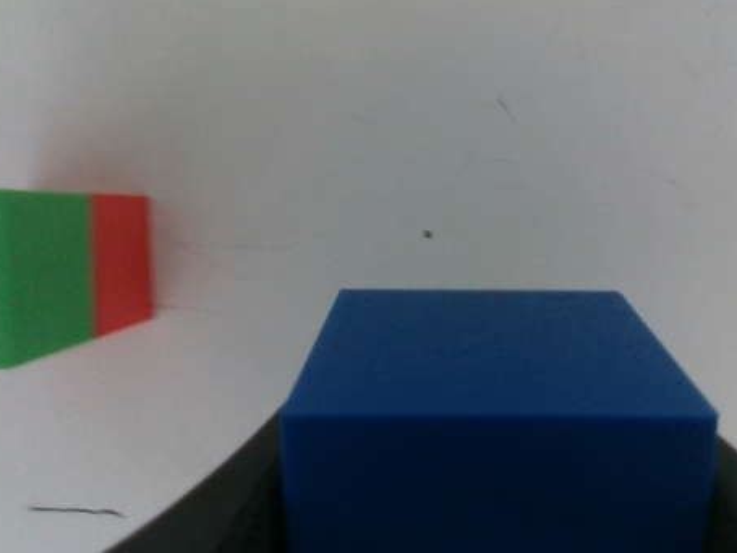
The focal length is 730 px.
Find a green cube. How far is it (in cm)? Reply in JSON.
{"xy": [8, 244], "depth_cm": 19.7}
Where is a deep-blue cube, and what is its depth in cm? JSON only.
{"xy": [498, 417], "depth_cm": 10.3}
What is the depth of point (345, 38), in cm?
29.9
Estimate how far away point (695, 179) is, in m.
0.297
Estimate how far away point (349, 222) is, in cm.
30.5
